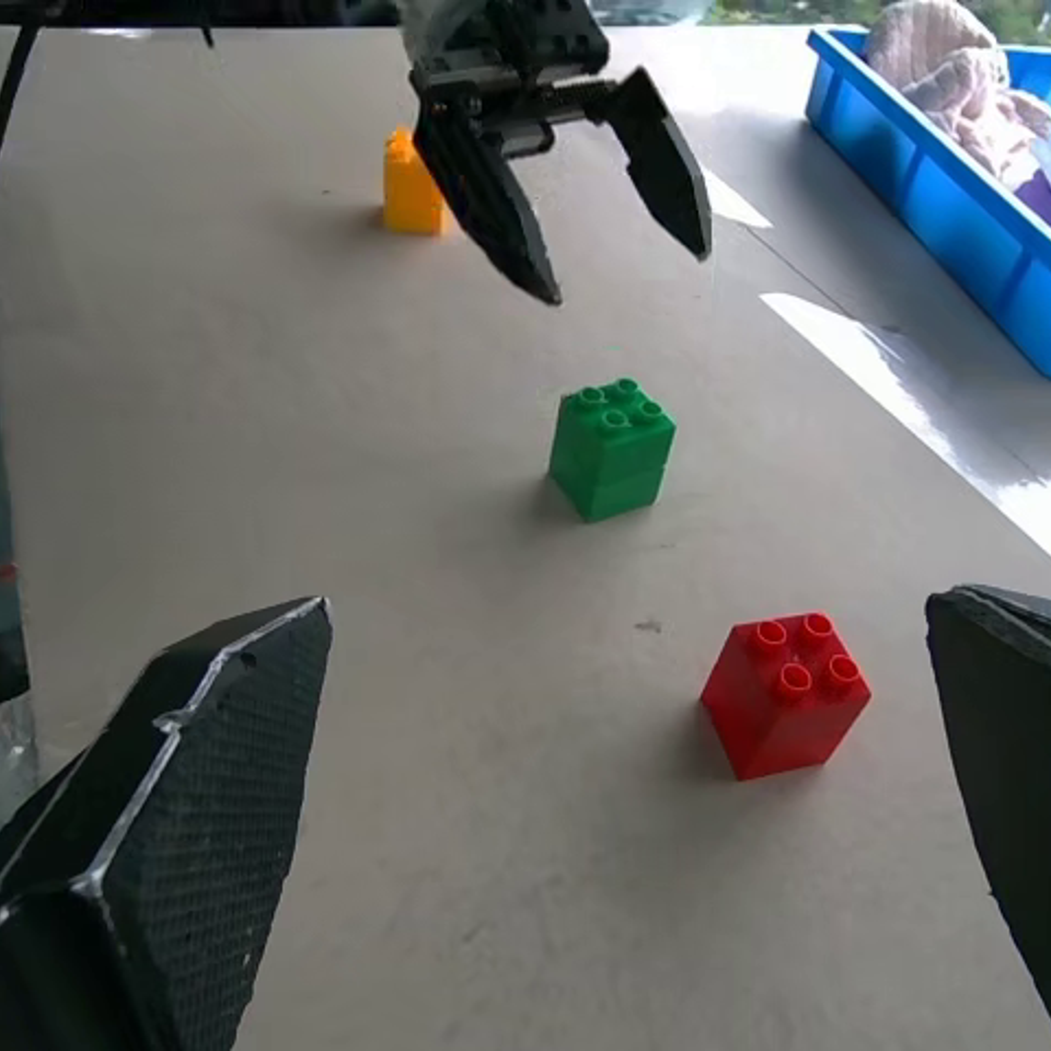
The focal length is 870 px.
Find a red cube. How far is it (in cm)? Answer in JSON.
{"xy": [787, 690], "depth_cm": 21.9}
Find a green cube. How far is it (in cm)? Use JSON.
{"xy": [611, 439], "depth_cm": 28.3}
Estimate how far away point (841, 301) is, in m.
0.44
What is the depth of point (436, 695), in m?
0.25
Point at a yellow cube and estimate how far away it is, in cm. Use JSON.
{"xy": [412, 206], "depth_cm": 41.2}
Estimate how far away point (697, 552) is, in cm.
30.0
